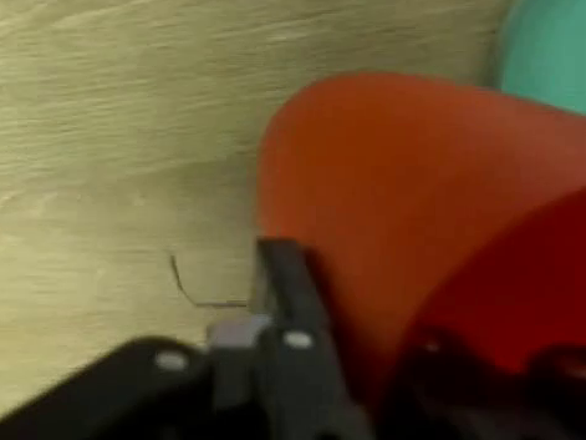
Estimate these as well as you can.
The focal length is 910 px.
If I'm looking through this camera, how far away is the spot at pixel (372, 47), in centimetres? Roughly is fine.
32 cm.
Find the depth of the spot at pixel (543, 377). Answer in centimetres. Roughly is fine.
13 cm.
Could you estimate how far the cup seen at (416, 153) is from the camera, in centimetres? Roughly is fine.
16 cm.
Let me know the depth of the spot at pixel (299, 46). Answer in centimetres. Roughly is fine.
32 cm.
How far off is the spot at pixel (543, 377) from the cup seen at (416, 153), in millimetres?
47 mm.
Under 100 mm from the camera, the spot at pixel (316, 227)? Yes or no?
No.
